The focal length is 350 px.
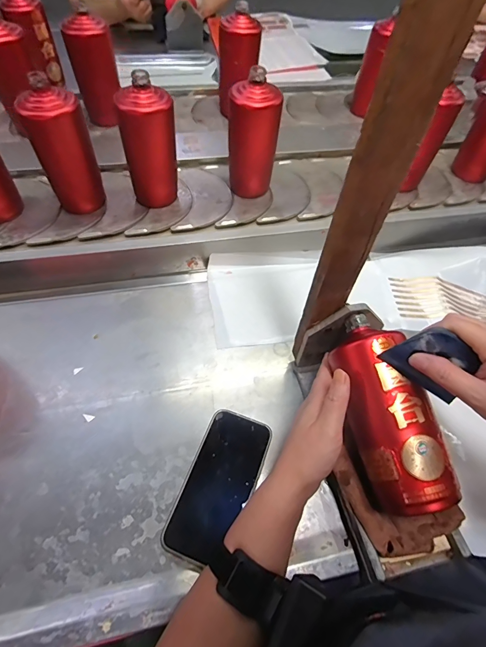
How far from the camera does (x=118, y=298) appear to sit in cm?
54.7

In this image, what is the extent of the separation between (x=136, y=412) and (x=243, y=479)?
155mm

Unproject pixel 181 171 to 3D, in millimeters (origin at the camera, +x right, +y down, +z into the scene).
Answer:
(-118, -293, 678)

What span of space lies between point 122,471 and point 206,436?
10.2cm

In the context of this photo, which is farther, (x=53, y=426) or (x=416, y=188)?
(x=416, y=188)

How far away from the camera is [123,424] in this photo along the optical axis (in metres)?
0.434

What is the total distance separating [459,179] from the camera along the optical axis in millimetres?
725

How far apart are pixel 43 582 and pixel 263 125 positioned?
63.7 centimetres

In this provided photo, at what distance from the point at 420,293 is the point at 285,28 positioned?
105.6 cm

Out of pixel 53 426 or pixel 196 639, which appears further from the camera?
pixel 53 426

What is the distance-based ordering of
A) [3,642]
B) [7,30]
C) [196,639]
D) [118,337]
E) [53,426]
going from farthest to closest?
[7,30] > [118,337] > [53,426] > [3,642] > [196,639]

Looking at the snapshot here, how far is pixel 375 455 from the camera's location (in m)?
0.341

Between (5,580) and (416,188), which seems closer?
(5,580)

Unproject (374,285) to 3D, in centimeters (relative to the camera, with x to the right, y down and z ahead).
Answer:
(22.2, -6.4, 59.5)

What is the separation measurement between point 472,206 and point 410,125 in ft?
1.865

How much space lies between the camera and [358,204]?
0.912ft

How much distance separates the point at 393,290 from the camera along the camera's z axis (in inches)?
23.13

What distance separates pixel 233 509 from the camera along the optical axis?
0.374 metres

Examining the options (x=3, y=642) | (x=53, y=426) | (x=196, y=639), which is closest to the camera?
(x=196, y=639)

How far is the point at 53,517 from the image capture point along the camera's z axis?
14.77 inches

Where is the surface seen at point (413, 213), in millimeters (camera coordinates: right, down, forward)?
(320, -207, 665)

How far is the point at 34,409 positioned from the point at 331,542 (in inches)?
15.12

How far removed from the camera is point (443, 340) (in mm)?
306
